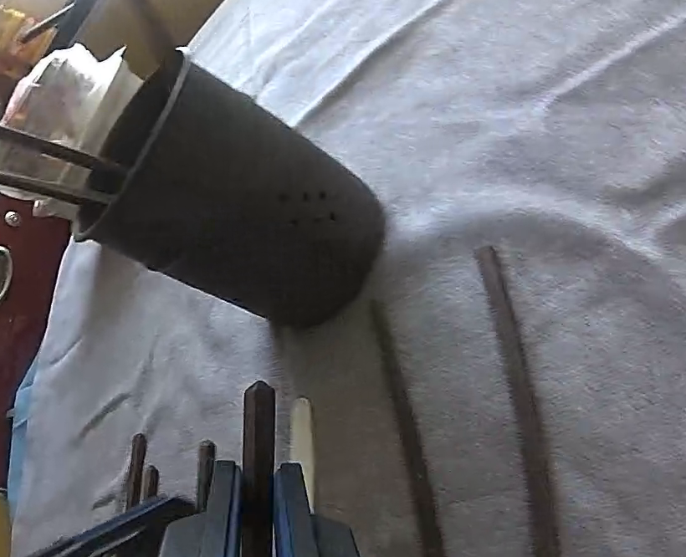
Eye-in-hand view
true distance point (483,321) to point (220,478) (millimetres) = 97
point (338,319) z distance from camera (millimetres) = 209
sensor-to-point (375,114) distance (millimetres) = 249
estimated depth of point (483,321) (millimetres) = 163
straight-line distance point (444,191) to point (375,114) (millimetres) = 73
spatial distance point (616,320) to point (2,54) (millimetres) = 1803
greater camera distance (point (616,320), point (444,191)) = point (444,191)
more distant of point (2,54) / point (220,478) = point (2,54)
